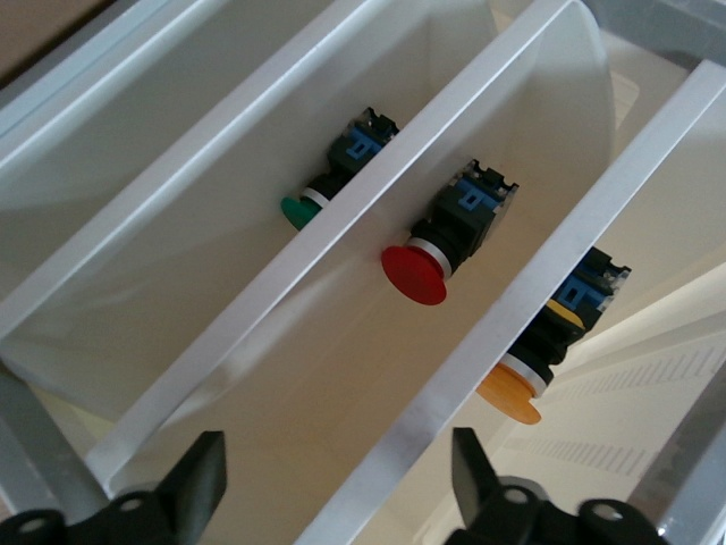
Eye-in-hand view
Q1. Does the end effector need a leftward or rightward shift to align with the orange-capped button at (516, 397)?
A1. right

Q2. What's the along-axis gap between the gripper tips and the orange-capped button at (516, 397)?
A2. 1.7 in

